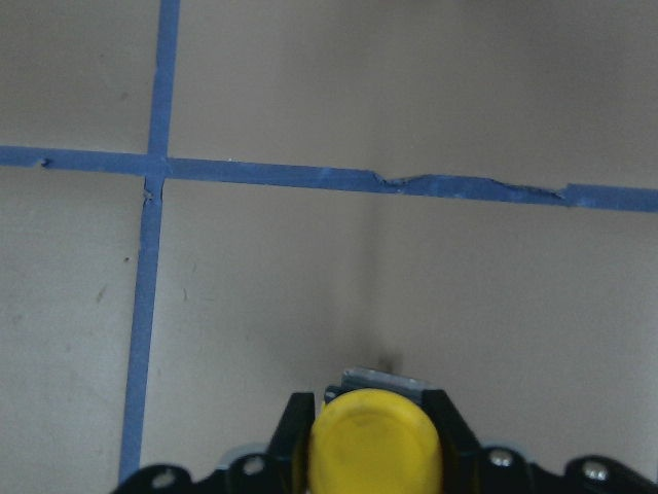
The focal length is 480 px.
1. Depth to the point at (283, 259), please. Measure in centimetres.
roughly 22.1 centimetres
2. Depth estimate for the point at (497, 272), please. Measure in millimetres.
roughly 209 millimetres
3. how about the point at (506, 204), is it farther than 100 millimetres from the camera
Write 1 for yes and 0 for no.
1
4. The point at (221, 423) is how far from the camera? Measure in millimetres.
roughly 224 millimetres
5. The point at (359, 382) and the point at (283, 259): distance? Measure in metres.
roughly 0.068 metres
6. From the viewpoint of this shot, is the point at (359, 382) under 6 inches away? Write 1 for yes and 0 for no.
0
